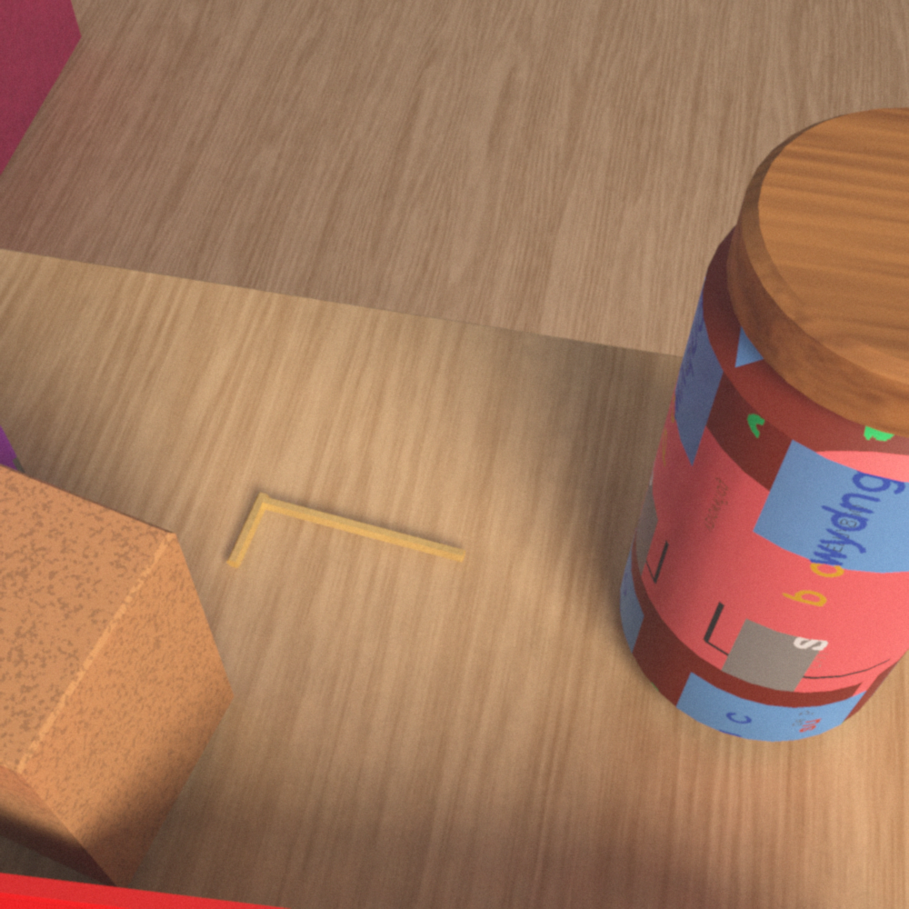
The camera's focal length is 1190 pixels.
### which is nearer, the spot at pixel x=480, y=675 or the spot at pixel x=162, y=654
spot at pixel x=162, y=654

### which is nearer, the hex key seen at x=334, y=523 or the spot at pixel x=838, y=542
spot at pixel x=838, y=542

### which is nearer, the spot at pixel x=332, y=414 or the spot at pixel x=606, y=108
spot at pixel x=332, y=414

